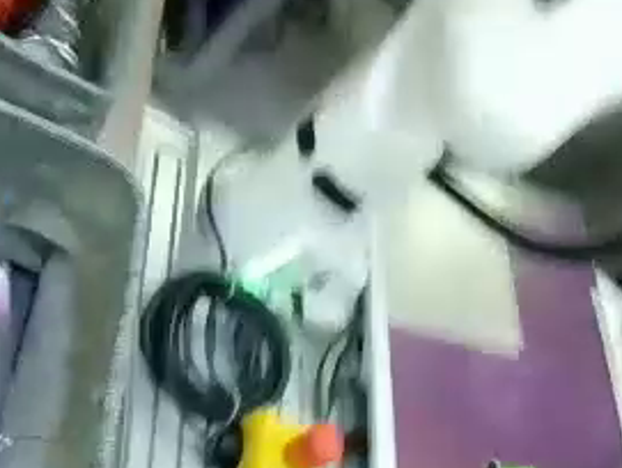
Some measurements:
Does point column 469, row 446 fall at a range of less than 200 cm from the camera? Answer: yes
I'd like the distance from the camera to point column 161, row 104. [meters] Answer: about 2.176 m
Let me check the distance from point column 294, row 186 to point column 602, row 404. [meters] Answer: about 0.519 m
